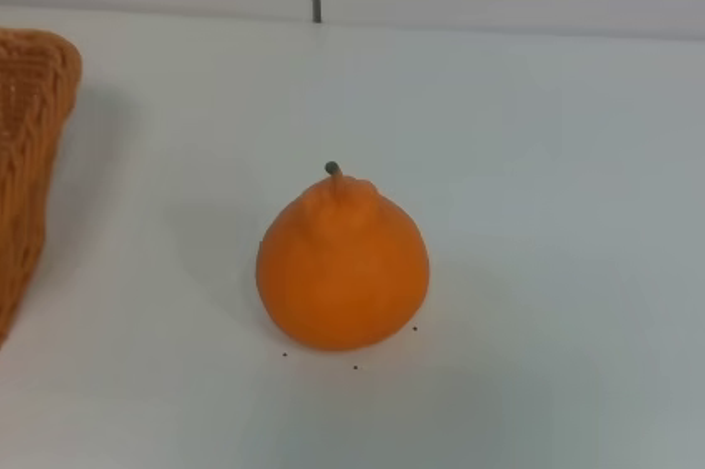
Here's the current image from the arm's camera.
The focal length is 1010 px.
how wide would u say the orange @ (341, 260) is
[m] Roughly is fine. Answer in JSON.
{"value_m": 0.08}
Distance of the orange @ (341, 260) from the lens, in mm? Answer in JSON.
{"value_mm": 465}
